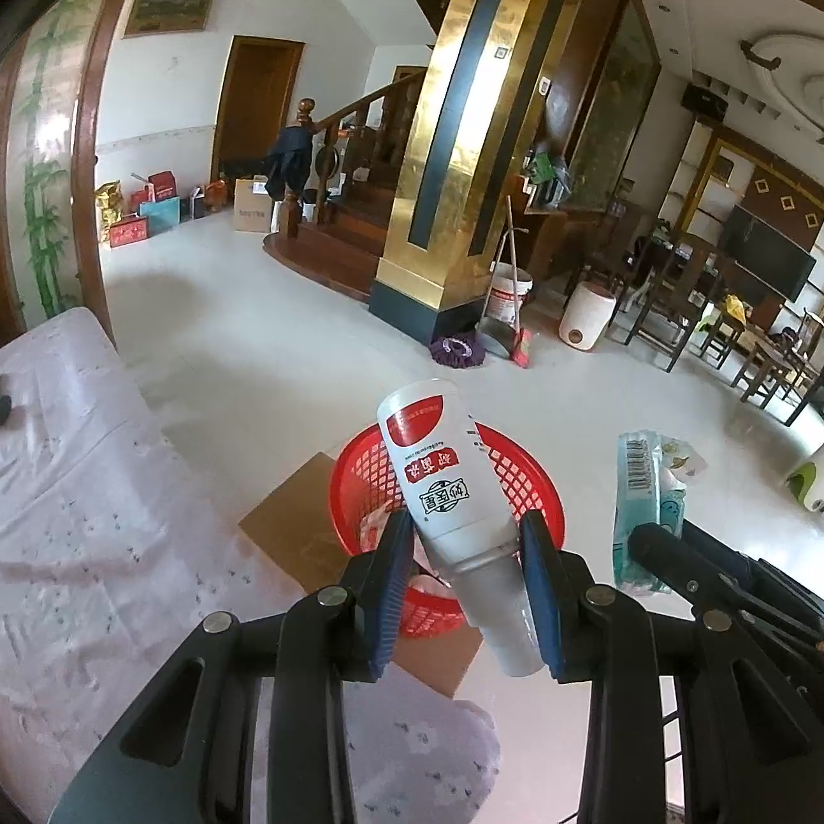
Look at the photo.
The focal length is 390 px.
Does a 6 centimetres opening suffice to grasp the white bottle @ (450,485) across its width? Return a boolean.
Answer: True
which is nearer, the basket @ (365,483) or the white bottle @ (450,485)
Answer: The white bottle
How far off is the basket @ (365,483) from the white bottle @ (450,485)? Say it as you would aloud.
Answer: Twenty-eight centimetres
